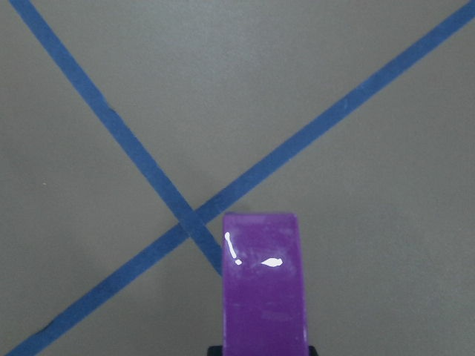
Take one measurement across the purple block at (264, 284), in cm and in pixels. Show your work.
Actual size ≈ 3.2 cm
Edge pixels: (223, 285), (303, 284)
Size in the image = √((303 − 223)² + (285 − 284)²) = 80 px
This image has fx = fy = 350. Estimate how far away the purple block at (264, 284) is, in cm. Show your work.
Depth = focal length × actual size / size in the image = 350 × 3.2 / 80 = 14.0 cm
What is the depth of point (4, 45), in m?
0.20
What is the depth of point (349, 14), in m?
0.20
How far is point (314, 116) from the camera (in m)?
0.19
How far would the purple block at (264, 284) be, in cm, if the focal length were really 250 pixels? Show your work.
Depth = focal length × actual size / size in the image = 250 × 3.2 / 80 = 10.0 cm
